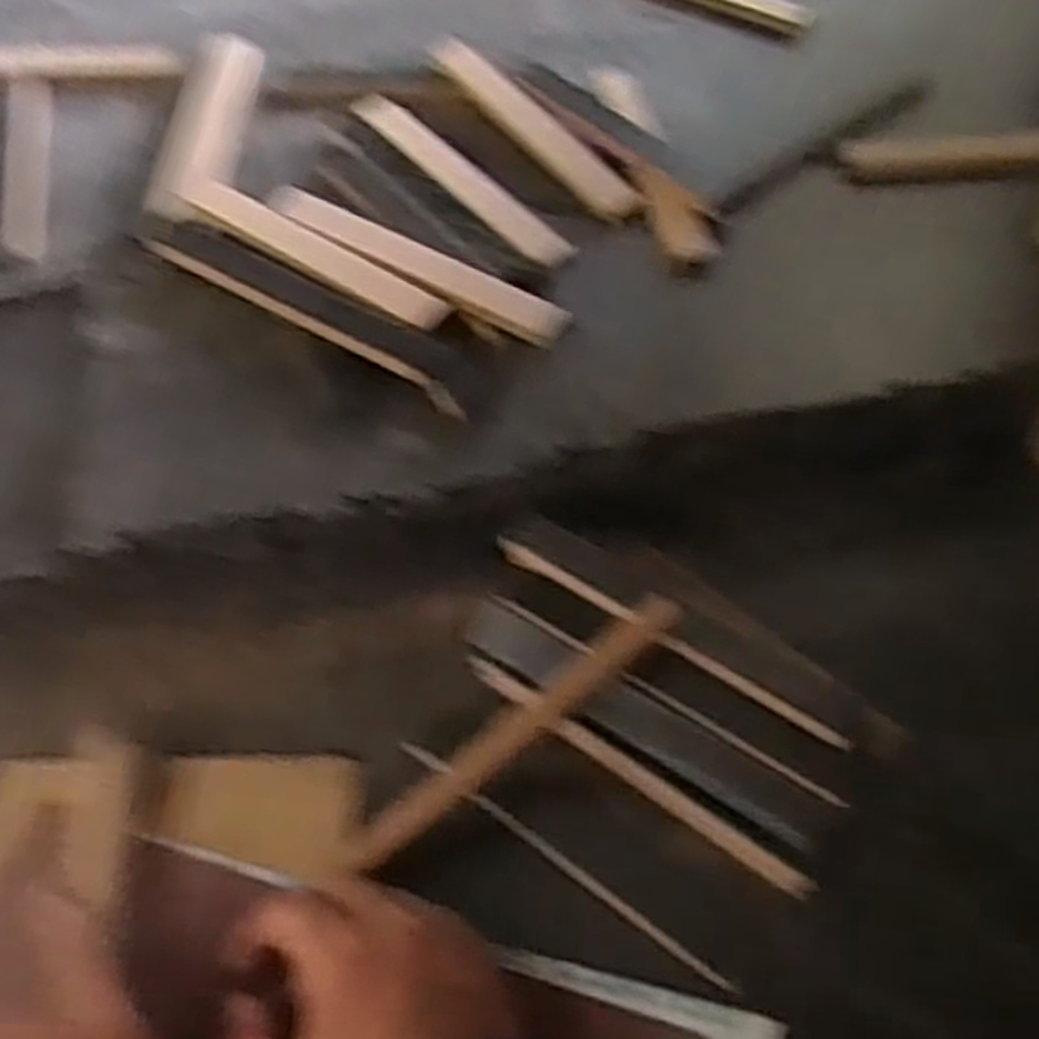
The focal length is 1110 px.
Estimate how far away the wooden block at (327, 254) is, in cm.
58.0
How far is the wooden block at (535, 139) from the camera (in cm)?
64.2
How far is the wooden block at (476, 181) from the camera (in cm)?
61.9
